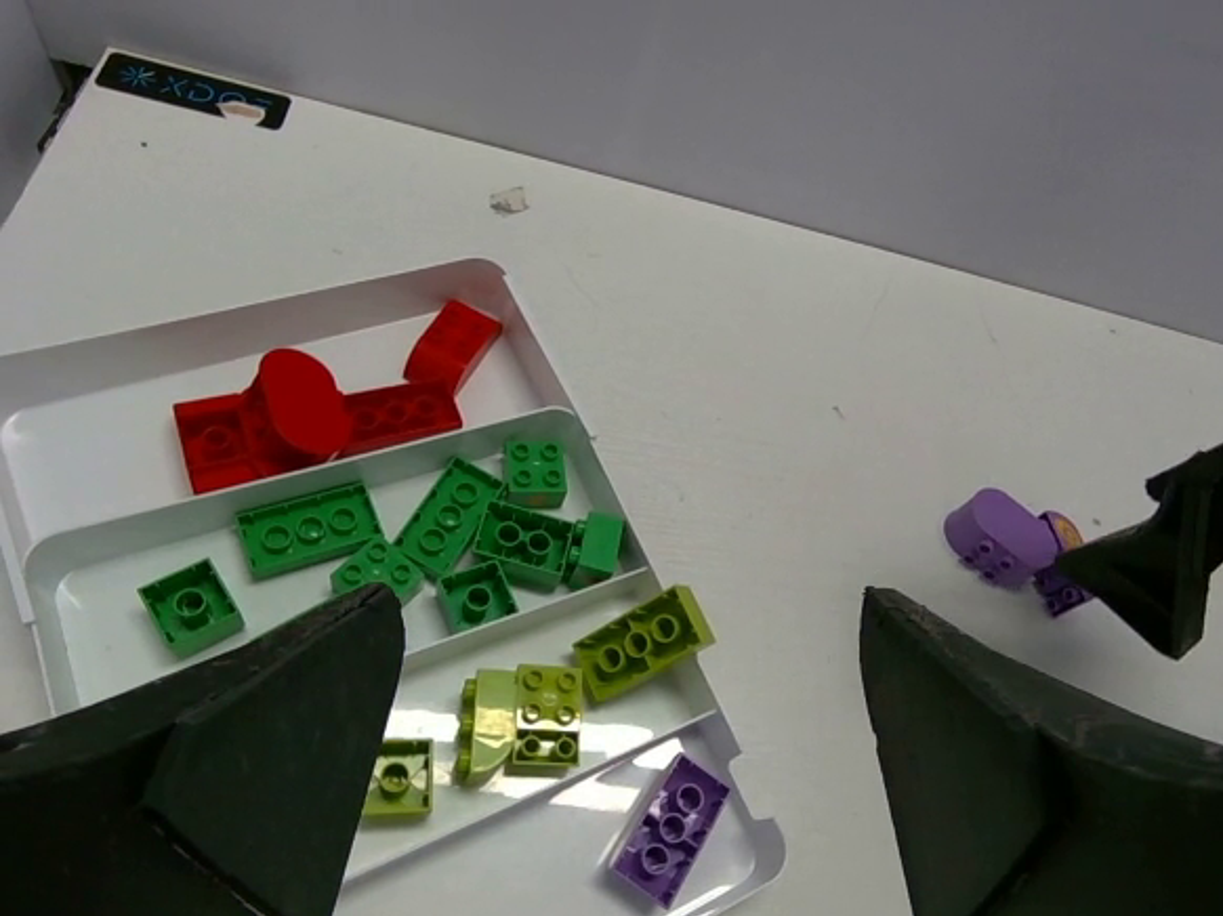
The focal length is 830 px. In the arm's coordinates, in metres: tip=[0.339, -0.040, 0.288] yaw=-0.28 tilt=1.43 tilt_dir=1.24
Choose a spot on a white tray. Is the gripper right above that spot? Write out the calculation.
White tray: pixel (106, 515)
Spot straight below the gripper: (464, 844)
Offset right in the picture ≈ -0.188 m
Offset up in the picture ≈ 0.139 m
Picture right, in the arm's axes = (cos(yaw), sin(yaw)) = (cos(-0.28), sin(-0.28)) = (0.961, -0.276)
Picture up, in the arm's axes = (-sin(yaw), cos(yaw)) = (0.276, 0.961)
Move = offset right · picture right + offset up · picture up = -0.188 · (0.961, -0.276) + 0.139 · (0.276, 0.961) = (-0.142, 0.185) m
Target = tip + move = (0.339, -0.040) + (-0.142, 0.185) = (0.197, 0.145) m
Length of the move = √((-0.142)² + 0.185²) = 0.233 m
Lined up (within 0.02 m)? 0.233 ≥ 0.02, so no
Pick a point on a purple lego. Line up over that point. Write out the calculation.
Purple lego: pixel (660, 849)
Spot straight below the gripper: (464, 844)
Offset right in the picture ≈ 0.087 m
Offset up in the picture ≈ -0.001 m
Picture right, in the arm's axes = (cos(yaw), sin(yaw)) = (cos(-0.28), sin(-0.28)) = (0.961, -0.276)
Picture up, in the arm's axes = (-sin(yaw), cos(yaw)) = (0.276, 0.961)
Move = offset right · picture right + offset up · picture up = 0.087 · (0.961, -0.276) + (-0.001) · (0.276, 0.961) = (0.083, -0.025) m
Target = tip + move = (0.339, -0.040) + (0.083, -0.025) = (0.422, -0.065) m
Length of the move = √(0.083² + (-0.025)²) = 0.087 m
Lined up already (within 0.02 m)? 0.087 ≥ 0.02, so no
